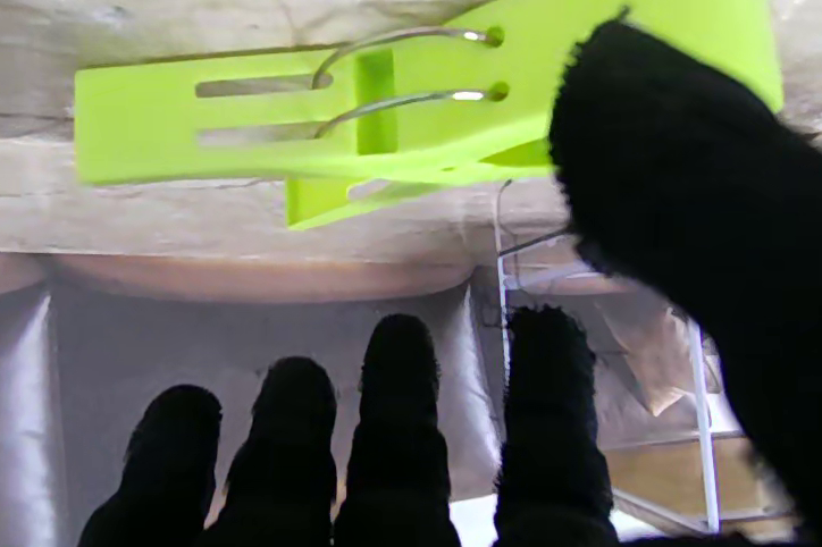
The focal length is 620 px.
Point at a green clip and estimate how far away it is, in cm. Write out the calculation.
Position in the image: (419, 118)
Endpoints: (79, 171), (773, 38)
Size in the image = sqrt((773 - 79)^2 + (171 - 38)^2) = 707 px
True size ≈ 15.5 cm
Distance from the camera = focal length * true size / size in the image = 620 * 15.5 / 707 = 13.6 cm
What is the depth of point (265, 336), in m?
0.49
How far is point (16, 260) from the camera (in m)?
0.43
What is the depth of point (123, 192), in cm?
28.0
